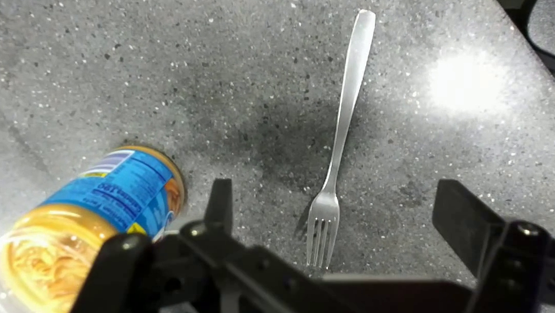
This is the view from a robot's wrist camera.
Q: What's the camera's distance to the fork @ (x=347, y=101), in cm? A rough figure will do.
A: 27 cm
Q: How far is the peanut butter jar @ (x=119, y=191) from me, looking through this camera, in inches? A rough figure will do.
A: 9 in
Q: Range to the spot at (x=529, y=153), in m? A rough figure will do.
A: 0.27 m
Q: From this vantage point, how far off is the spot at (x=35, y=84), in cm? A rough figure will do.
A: 29 cm
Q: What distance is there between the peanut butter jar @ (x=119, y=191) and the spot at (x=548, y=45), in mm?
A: 289 mm
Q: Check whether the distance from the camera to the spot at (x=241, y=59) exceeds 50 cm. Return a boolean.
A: False
